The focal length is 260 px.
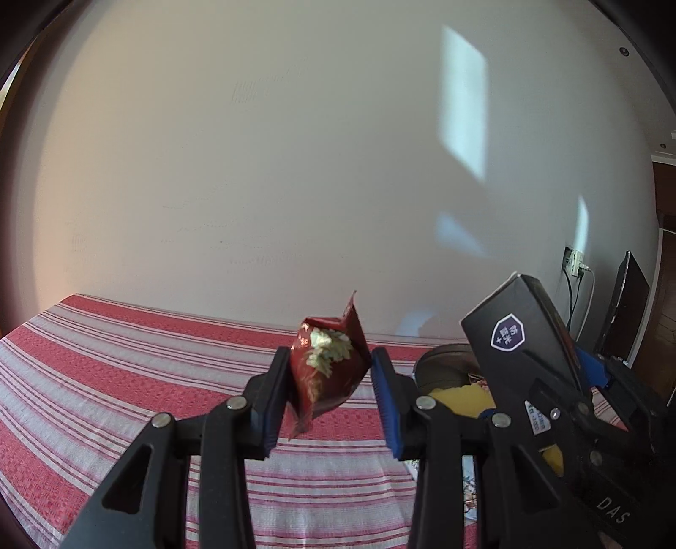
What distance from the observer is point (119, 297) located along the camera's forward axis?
36.0 cm

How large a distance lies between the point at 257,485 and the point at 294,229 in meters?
0.341

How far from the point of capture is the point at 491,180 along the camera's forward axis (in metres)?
0.420

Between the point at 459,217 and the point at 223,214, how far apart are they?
410 mm

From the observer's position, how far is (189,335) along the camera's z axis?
347 millimetres

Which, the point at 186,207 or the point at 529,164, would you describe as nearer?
the point at 186,207

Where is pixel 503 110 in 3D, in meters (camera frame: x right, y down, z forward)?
(0.378, -0.406, 0.369)

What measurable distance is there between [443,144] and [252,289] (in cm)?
42.2

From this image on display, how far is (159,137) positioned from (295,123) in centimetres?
22.7

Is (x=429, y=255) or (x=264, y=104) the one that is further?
(x=429, y=255)

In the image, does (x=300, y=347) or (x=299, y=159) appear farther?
(x=299, y=159)

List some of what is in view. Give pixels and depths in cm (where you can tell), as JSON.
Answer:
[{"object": "bowl", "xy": [444, 359]}, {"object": "dark red snack packet", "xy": [328, 372], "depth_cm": 8.7}, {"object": "striped tablecloth", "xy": [106, 368]}, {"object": "dark screen", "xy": [625, 304]}, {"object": "plain wall", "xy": [296, 169], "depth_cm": 36.0}]

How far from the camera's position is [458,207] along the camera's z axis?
426 mm

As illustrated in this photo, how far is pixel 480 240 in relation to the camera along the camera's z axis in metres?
0.456

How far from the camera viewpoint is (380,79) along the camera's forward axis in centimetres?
32.6

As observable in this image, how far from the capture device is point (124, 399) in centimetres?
18.7

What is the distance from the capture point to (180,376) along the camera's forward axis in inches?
10.10

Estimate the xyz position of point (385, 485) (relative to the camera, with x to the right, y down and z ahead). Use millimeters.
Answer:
(43, 158, 170)
